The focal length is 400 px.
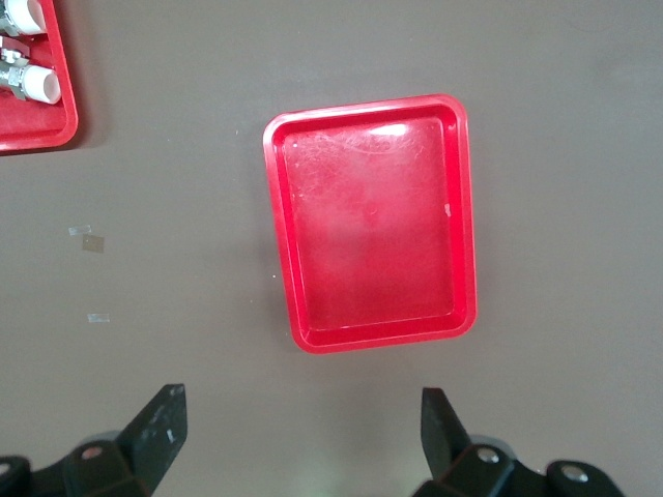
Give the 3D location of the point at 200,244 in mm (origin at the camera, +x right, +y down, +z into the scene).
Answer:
(-189, -7, 566)

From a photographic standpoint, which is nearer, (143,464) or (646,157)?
(143,464)

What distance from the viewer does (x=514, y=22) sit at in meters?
0.512

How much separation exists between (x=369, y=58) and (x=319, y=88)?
0.245 ft

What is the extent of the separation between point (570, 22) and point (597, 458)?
0.658m

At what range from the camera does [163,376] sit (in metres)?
0.607

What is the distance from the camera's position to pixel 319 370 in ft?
1.994

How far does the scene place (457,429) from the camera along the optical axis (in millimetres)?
118

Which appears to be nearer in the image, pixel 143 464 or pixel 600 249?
pixel 143 464

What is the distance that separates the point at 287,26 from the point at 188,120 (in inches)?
7.00

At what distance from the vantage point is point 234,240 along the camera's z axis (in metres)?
0.566

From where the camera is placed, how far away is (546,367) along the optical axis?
0.612 m

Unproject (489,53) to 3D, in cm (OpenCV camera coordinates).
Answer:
(20.3, -25.7, 51.9)

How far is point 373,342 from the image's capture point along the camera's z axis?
570 millimetres

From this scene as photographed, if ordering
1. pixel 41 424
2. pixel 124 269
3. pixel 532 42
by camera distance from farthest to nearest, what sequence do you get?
1. pixel 41 424
2. pixel 124 269
3. pixel 532 42

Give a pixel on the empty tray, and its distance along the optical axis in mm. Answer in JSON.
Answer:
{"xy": [373, 238], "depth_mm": 566}

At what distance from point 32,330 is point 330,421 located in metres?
0.468

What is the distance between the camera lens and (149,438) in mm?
120
